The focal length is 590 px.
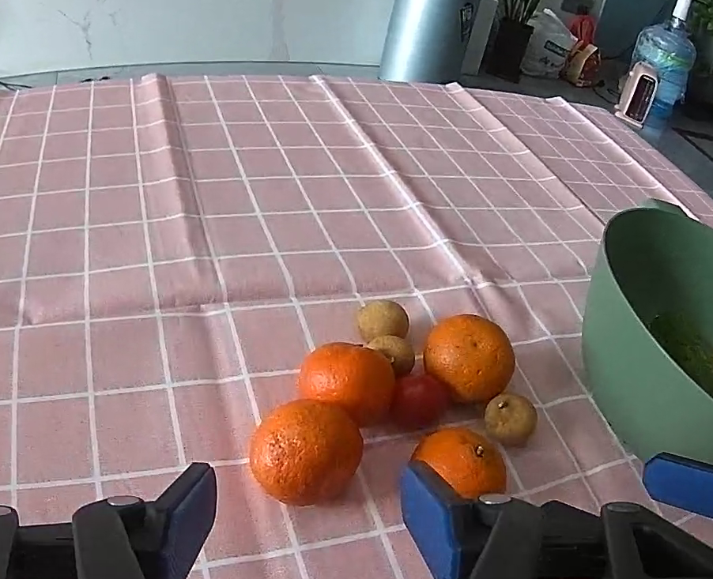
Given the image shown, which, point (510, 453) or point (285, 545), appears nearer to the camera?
point (285, 545)

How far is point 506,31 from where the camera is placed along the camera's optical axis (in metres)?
2.011

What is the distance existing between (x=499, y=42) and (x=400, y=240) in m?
1.922

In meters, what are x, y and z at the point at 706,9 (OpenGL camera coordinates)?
(1.673, 1.345, -2.205)

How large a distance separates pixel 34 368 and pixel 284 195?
0.724ft

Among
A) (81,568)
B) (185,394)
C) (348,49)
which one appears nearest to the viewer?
(81,568)

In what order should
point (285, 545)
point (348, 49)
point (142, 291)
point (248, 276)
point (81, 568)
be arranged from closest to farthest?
point (81, 568), point (285, 545), point (142, 291), point (248, 276), point (348, 49)

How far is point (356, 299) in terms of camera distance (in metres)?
0.350

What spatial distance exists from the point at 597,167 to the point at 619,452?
0.390 metres

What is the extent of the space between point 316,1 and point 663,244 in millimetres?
1574

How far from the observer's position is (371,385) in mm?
258

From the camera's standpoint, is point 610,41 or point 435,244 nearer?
point 435,244

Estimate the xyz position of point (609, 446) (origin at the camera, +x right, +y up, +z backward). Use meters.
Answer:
(0.144, -0.086, -0.304)

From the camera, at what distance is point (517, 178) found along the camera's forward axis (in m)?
0.528

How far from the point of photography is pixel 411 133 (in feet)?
1.796

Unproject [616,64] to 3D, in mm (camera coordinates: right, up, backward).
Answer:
(1253, 1089, -2490)

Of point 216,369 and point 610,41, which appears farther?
point 610,41

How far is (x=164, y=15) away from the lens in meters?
1.509

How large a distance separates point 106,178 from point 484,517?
37.8 centimetres

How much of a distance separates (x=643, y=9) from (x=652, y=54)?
407mm

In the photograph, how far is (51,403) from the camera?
24.9 centimetres

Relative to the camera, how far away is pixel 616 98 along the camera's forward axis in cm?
229.5

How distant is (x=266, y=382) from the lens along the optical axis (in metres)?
0.289
